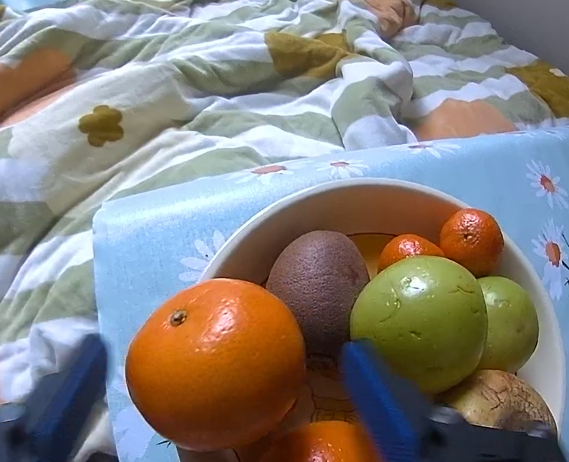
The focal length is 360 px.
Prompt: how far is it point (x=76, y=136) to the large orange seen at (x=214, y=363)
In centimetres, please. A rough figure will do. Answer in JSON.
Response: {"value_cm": 47}

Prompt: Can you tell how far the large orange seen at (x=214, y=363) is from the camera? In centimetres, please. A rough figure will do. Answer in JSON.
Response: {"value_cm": 9}

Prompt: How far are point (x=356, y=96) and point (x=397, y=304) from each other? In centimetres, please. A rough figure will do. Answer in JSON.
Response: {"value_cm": 40}

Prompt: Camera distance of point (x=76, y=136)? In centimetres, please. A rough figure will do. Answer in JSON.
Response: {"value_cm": 44}

